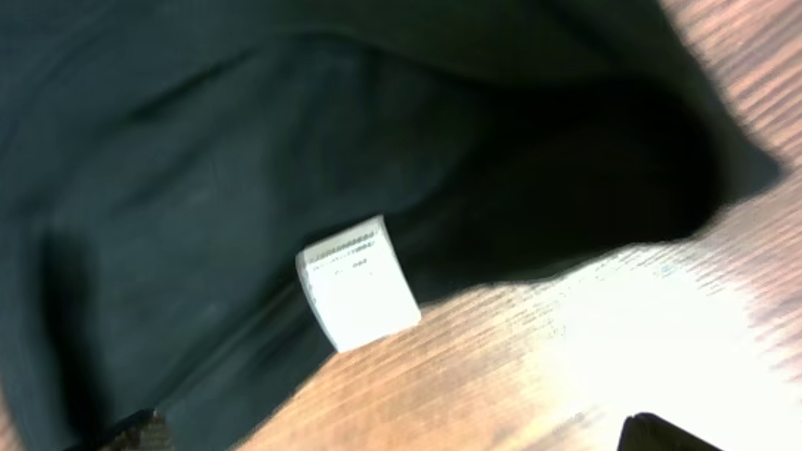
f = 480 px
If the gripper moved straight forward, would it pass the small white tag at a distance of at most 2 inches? yep
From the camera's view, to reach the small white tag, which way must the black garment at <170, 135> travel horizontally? right
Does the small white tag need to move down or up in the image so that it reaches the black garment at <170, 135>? up
